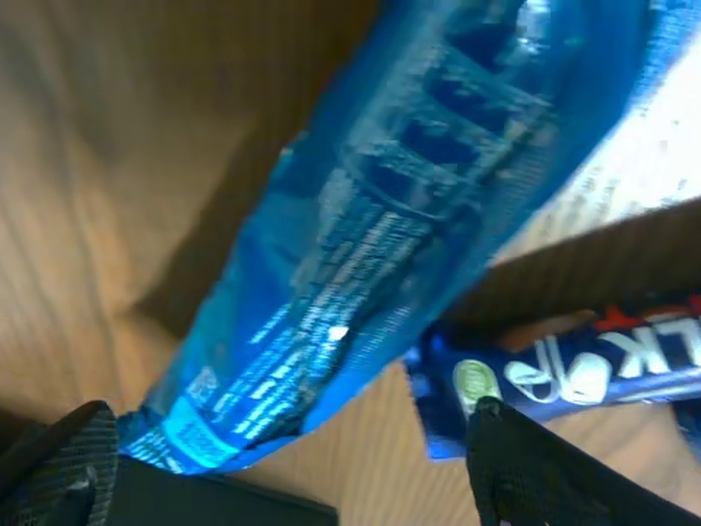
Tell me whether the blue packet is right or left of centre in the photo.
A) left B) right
B)
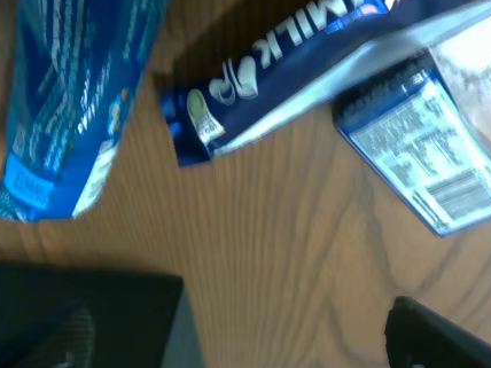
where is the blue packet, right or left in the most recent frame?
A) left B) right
A)
